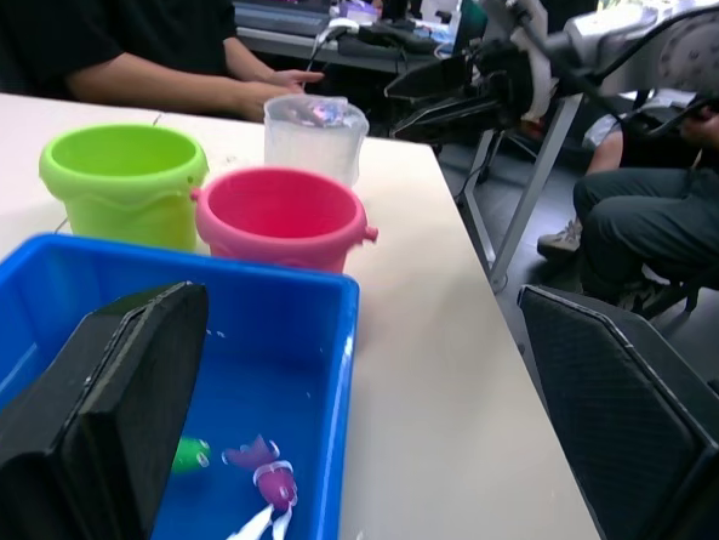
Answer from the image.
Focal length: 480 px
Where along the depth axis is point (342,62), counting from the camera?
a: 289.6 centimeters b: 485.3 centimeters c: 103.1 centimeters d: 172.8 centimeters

c

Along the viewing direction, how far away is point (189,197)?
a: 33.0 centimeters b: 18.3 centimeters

a

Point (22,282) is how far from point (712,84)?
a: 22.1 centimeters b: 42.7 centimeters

b

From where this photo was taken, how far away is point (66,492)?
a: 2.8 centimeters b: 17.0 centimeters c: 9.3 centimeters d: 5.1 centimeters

d

